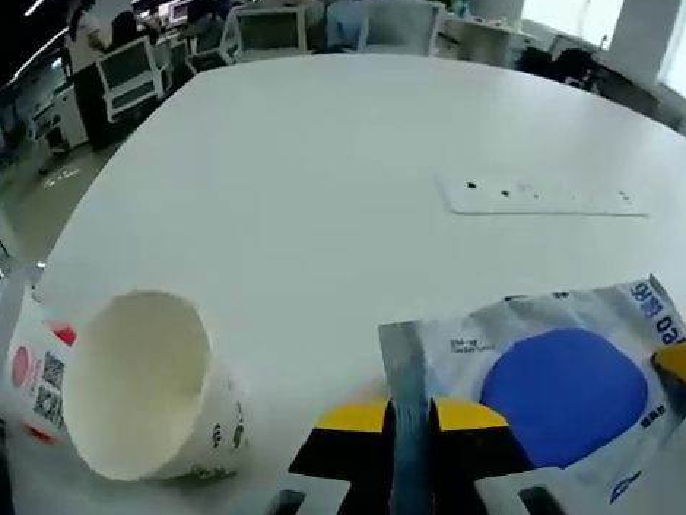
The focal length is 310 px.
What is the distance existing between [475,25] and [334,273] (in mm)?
3727

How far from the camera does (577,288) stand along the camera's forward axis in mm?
184

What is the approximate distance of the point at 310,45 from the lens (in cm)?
149.4

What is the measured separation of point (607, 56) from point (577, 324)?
10.701ft

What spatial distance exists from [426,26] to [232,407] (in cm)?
190.5

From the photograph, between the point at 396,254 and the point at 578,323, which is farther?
the point at 396,254

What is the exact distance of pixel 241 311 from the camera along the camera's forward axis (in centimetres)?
18.8

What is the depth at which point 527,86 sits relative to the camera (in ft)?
1.74

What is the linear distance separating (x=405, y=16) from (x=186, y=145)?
5.183 feet

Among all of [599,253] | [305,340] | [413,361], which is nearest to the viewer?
[413,361]

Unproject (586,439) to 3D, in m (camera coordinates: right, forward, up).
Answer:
(0.109, 0.092, -0.087)

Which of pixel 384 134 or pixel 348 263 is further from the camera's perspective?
pixel 384 134

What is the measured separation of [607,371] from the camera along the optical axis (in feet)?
0.36

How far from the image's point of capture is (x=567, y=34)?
2.05m

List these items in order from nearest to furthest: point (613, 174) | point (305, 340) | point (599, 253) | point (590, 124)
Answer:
point (305, 340) < point (599, 253) < point (613, 174) < point (590, 124)

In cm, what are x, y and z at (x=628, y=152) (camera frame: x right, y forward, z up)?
(51.1, 36.3, 20.9)

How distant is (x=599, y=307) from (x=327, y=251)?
0.18 metres

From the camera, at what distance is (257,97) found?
441 millimetres

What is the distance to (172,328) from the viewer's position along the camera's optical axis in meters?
0.10

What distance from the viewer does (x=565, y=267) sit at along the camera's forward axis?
0.20 meters

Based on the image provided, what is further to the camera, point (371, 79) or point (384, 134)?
point (371, 79)

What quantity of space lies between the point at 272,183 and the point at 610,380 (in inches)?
11.65

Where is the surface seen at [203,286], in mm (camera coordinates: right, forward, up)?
(-99, 202, -19)
